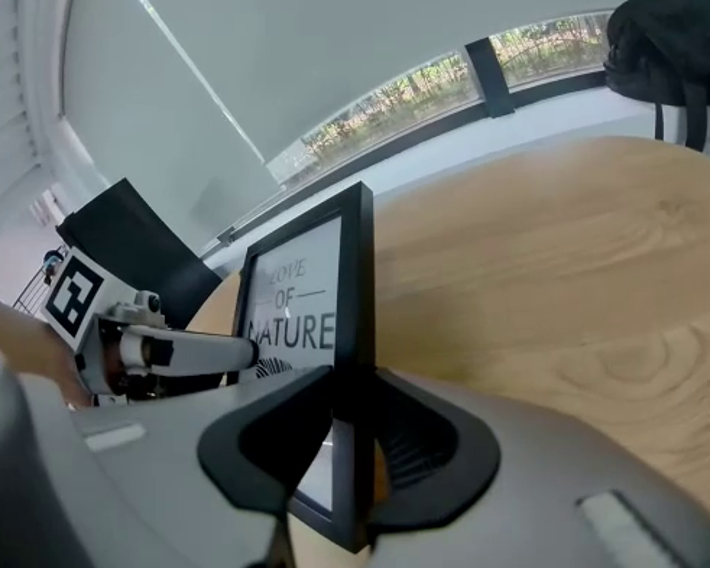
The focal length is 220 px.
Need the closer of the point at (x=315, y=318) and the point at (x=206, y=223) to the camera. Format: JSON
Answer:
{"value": "point at (x=315, y=318)"}
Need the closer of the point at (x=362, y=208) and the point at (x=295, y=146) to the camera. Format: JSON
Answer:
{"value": "point at (x=362, y=208)"}
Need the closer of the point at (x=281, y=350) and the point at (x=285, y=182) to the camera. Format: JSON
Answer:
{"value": "point at (x=281, y=350)"}
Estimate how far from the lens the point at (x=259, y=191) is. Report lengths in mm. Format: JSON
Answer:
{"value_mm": 869}
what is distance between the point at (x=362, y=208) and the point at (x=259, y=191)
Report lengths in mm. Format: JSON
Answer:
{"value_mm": 933}
